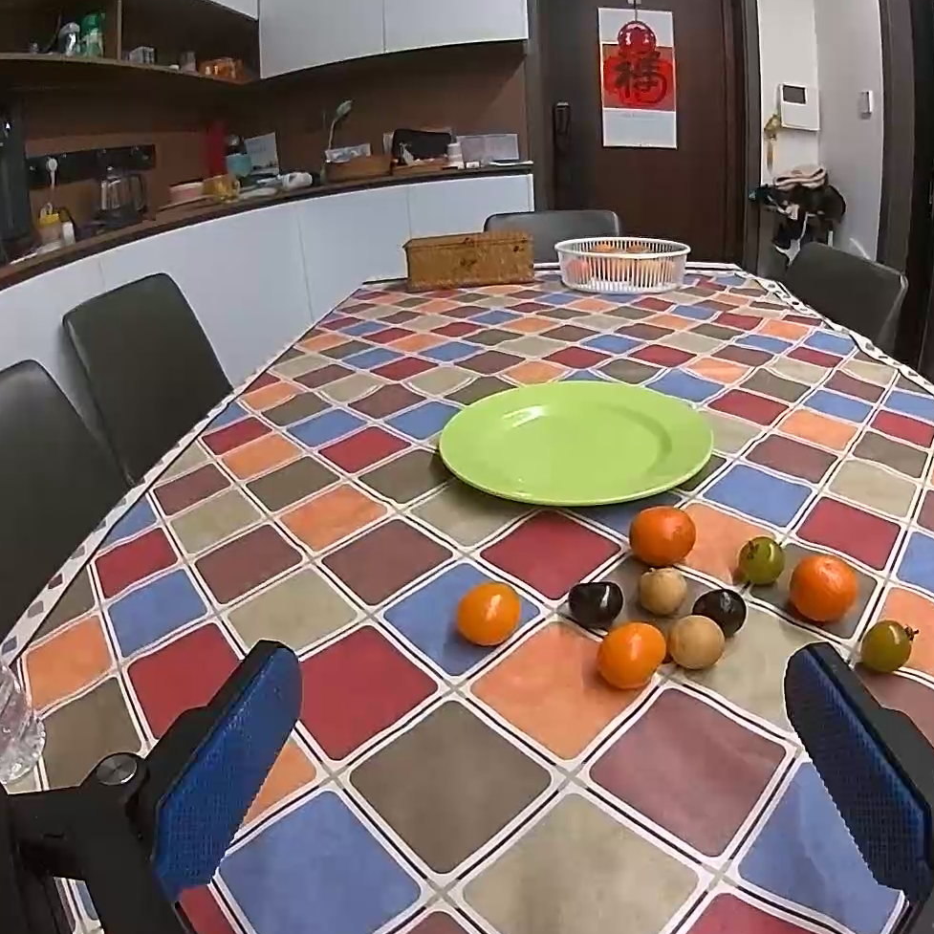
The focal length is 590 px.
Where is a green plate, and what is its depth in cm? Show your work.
Pixel: (552, 445)
Edges: (439, 443), (711, 443)
Span in pixels = 711 − 439 = 272 px
Physical span ≈ 21.6 cm
Distance from the camera = focal length × physical span ÷ span in pixels = 590 × 21.6 ÷ 272 = 46.9 cm
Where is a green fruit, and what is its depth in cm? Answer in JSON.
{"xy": [886, 642], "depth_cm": 25.4}
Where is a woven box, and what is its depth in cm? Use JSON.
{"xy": [478, 259], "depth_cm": 108.8}
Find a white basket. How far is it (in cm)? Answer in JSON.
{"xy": [599, 263], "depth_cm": 99.7}
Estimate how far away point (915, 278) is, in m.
1.712
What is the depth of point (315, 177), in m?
2.060
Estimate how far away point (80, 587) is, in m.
0.338
